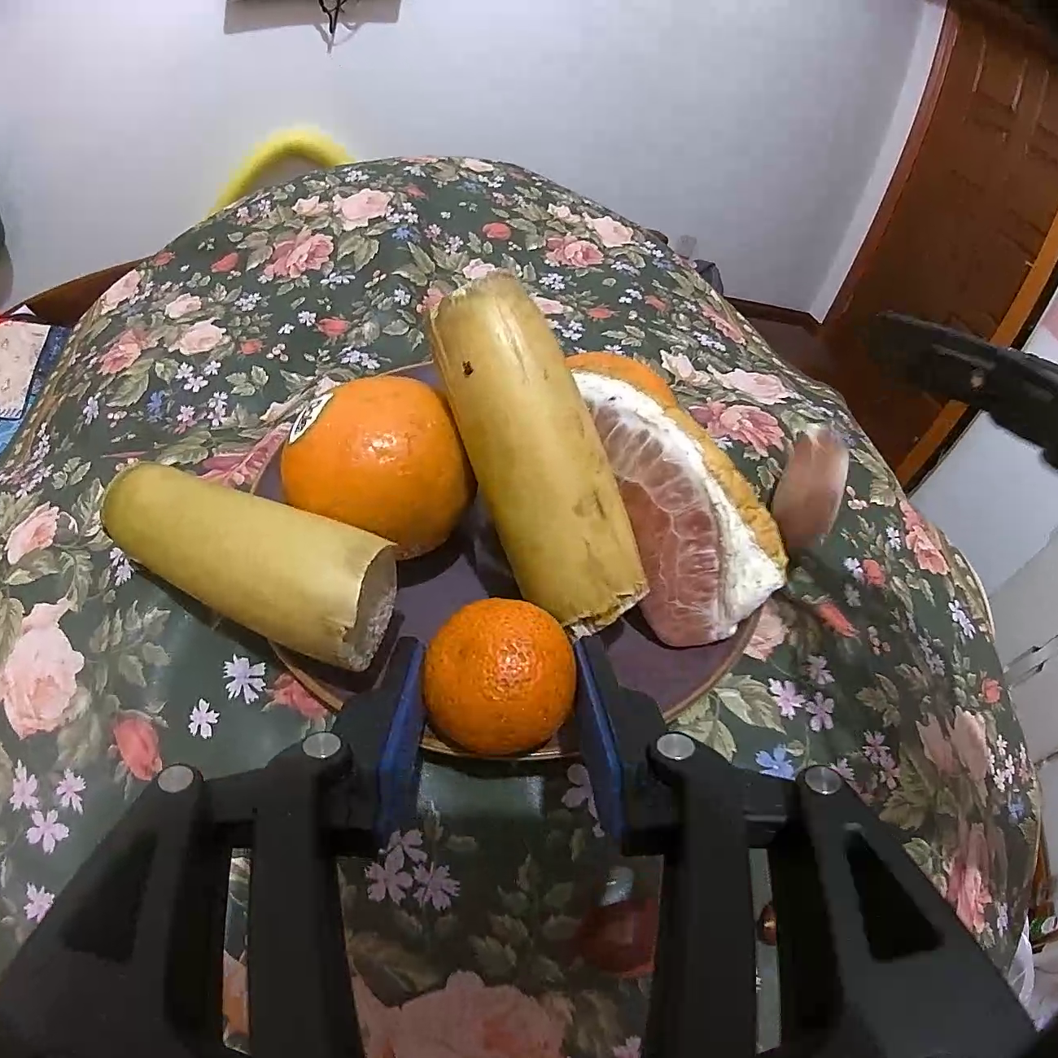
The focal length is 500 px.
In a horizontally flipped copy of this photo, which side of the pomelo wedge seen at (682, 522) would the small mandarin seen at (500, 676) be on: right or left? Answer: right
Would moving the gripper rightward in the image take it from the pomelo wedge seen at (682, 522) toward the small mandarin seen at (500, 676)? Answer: no
